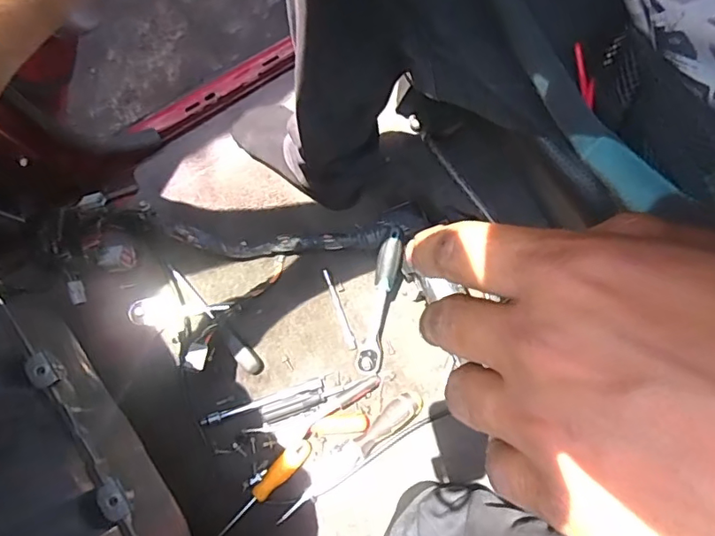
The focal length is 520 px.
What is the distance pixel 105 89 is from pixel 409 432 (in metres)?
1.140

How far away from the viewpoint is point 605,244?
0.132 m

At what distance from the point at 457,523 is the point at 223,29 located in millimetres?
1411

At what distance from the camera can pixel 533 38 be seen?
12.46 inches

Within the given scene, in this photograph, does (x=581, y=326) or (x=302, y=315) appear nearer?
(x=581, y=326)

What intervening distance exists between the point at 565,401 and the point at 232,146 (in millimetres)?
765

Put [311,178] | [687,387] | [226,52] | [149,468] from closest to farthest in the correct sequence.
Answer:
[687,387] → [149,468] → [311,178] → [226,52]

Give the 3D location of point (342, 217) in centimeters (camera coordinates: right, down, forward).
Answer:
(-2.2, -7.6, 78.2)

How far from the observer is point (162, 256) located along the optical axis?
759 millimetres

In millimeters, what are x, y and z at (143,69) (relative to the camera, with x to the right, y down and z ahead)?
(-554, -515, 1358)

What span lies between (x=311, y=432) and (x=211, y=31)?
46.56 inches

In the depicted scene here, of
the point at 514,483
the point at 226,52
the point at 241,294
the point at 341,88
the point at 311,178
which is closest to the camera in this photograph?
the point at 514,483

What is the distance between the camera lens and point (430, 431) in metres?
0.689

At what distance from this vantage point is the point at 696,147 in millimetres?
297

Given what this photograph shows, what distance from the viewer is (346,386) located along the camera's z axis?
71.8 centimetres

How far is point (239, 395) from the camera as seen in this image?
717 mm

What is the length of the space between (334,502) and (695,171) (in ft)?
1.779

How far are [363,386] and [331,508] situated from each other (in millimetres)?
157

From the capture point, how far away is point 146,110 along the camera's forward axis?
4.461ft

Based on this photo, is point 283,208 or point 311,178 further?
point 283,208

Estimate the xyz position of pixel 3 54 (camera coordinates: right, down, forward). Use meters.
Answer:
(-0.182, -0.110, 0.269)

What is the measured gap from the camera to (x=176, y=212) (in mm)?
766

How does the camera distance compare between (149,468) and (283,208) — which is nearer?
(149,468)
